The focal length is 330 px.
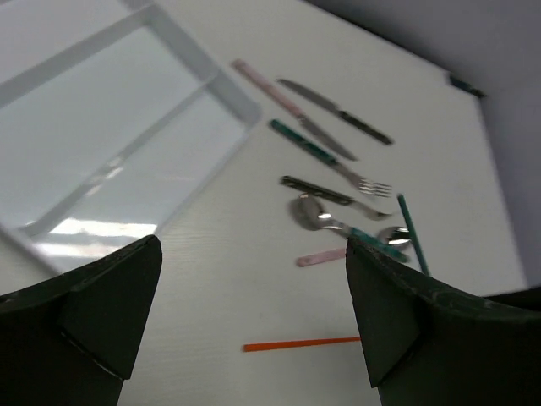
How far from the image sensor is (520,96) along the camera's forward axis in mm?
796

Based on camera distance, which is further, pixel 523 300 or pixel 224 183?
pixel 224 183

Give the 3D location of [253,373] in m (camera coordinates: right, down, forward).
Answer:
(-0.011, 0.174, 0.345)

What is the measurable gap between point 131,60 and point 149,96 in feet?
0.144

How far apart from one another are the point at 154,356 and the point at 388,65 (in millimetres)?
588

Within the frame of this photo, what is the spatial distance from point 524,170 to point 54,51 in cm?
94.0

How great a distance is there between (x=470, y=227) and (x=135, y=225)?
574mm

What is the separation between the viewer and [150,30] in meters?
0.373

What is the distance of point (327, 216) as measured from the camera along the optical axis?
0.440 m

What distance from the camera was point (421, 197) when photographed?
1.807 feet

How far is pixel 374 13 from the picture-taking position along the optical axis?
61.0 centimetres

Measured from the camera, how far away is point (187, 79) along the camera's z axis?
1.259 ft

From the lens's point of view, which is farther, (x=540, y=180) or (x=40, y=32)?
(x=540, y=180)

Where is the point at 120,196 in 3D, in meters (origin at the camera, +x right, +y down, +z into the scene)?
(-0.139, -0.009, 0.320)

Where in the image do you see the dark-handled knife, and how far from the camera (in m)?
(368, 128), 0.523 m

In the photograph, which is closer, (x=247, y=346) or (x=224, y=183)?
(x=247, y=346)

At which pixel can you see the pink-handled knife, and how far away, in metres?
[263,82], 0.443 metres

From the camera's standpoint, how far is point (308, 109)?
0.472m

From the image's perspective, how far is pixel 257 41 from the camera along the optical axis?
457 mm
